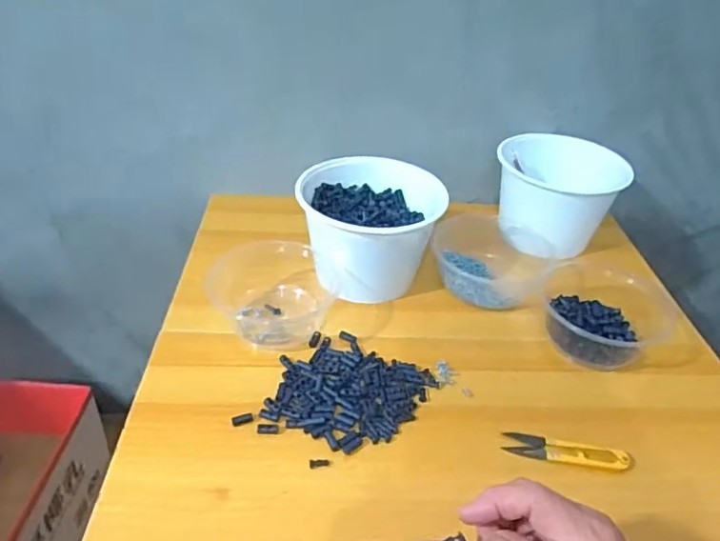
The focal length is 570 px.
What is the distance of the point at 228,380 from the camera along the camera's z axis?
531 mm

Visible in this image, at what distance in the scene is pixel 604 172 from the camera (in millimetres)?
670

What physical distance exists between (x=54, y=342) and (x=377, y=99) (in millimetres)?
688

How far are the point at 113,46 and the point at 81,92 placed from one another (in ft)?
0.260

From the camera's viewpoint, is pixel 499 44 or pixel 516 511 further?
pixel 499 44

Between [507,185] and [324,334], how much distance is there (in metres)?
0.306

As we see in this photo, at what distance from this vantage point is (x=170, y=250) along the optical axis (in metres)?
0.861

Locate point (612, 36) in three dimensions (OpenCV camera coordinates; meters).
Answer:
(0.296, -0.274, 0.667)

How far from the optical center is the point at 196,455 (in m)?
0.466

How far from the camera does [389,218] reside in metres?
0.636

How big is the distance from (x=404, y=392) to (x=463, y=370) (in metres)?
0.069

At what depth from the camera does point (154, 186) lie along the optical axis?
2.656ft

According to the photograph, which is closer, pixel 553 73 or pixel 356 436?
pixel 356 436

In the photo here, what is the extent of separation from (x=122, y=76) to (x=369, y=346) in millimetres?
485

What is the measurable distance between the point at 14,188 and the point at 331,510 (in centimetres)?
64.7

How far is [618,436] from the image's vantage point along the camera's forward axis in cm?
50.1

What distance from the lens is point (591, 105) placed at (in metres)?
0.717

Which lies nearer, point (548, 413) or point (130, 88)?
point (548, 413)

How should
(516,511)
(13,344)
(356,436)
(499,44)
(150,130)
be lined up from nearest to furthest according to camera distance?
1. (516,511)
2. (356,436)
3. (499,44)
4. (150,130)
5. (13,344)

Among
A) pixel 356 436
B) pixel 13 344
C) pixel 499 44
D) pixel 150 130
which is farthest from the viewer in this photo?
pixel 13 344

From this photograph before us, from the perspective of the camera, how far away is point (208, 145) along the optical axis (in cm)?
78.6

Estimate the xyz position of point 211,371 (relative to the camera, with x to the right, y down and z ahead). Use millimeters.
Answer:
(-141, 96, 540)

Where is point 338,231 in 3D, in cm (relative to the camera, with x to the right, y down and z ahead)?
(-2.2, -4.0, 59.2)
